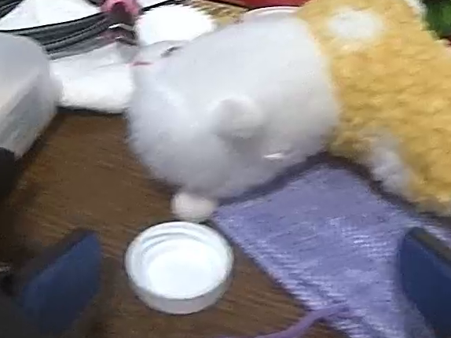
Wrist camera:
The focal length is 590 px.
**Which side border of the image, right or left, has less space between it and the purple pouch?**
Right

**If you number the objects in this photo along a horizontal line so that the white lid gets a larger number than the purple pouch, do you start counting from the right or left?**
Right

